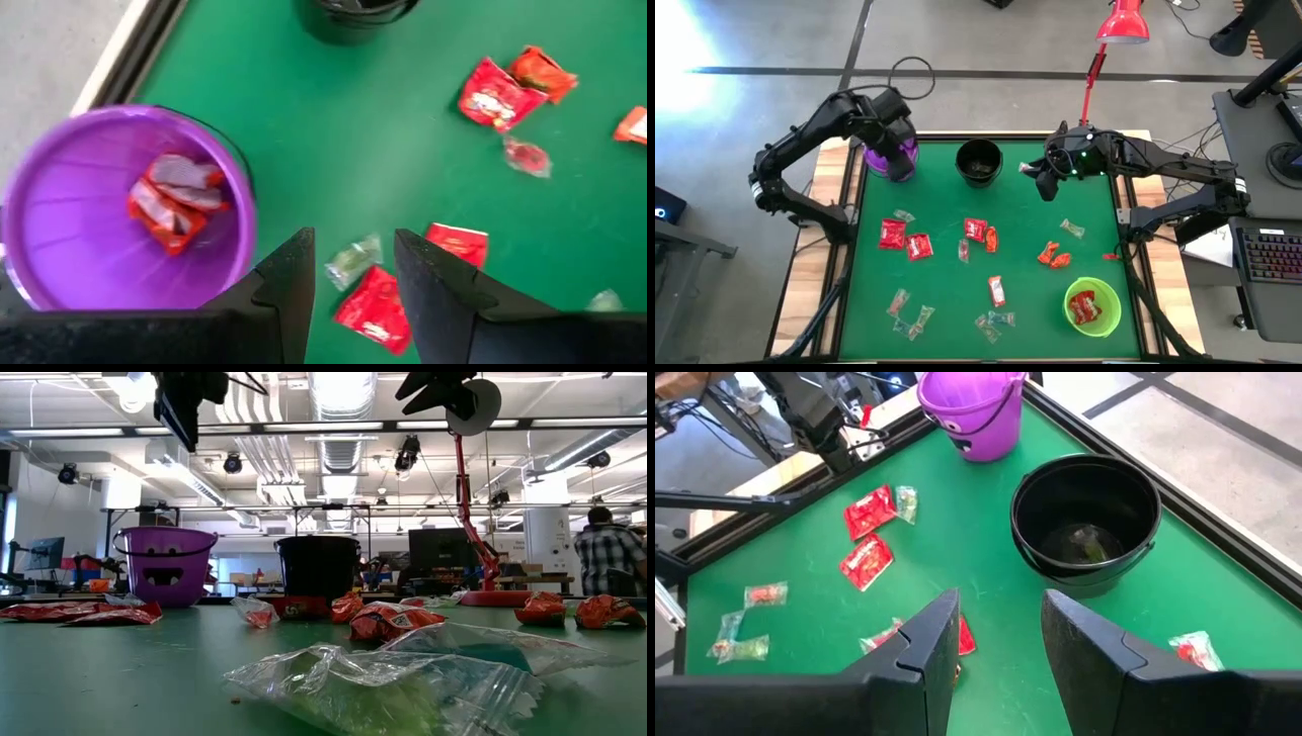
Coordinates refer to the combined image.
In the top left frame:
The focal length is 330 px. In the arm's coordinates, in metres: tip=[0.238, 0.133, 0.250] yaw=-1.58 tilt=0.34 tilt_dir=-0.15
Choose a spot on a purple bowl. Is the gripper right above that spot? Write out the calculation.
Purple bowl: pixel (60, 212)
Spot straight below the gripper: (325, 200)
Offset right in the picture ≈ -0.207 m
Offset up in the picture ≈ -0.002 m
Picture right, in the arm's axes = (cos(yaw), sin(yaw)) = (cos(-1.58), sin(-1.58)) = (-0.009, -1.000)
Picture up, in the arm's axes = (-sin(yaw), cos(yaw)) = (1.000, -0.009)
Move = offset right · picture right + offset up · picture up = -0.207 · (-0.009, -1.000) + (-0.002) · (1.000, -0.009) = (0.000, 0.207) m
Target = tip + move = (0.238, 0.133) + (0.000, 0.207) = (0.238, 0.340) m
Distance to move = √(0.000² + 0.207²) = 0.207 m
Lined up (within 0.02 m)? 0.207 ≥ 0.02, so no
